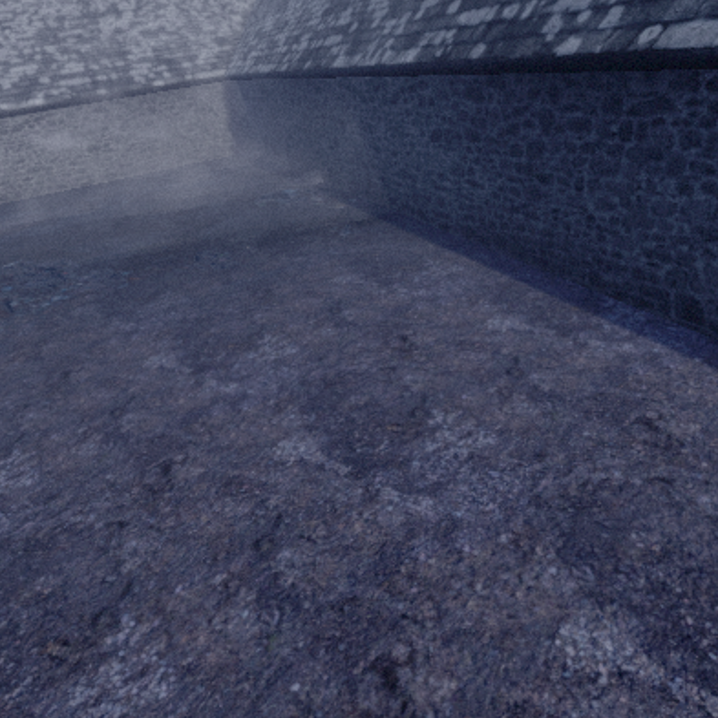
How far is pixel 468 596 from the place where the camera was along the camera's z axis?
3.95 m

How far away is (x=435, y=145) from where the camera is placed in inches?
426

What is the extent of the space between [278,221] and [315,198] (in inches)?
81.5

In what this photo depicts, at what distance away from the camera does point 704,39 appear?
17.8 ft

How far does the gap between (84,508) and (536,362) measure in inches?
193

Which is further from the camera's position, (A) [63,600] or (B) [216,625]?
(A) [63,600]

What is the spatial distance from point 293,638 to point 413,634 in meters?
0.83

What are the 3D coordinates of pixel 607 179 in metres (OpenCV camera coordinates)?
(3.10, -2.20, 7.19)

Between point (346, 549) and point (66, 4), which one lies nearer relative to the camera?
point (346, 549)

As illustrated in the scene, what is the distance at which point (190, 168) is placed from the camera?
932 inches

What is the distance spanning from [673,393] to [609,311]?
202 cm

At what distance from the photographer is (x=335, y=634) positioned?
388 cm

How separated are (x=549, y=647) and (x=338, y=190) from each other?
46.8 feet

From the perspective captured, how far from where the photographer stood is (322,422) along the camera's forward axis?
623 centimetres

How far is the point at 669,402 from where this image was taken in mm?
5482

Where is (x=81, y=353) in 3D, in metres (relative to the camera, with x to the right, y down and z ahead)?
(-4.08, -0.04, 9.00)

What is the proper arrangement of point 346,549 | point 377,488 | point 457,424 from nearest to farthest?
point 346,549, point 377,488, point 457,424

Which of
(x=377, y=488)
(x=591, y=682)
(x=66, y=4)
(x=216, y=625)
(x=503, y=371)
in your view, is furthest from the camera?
(x=66, y=4)

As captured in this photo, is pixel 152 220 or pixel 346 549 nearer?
pixel 346 549

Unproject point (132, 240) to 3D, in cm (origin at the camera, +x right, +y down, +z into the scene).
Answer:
(-543, -282, 1480)

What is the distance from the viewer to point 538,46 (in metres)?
7.57

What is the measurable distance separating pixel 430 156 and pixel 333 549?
857 cm

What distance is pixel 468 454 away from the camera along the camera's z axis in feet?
17.5
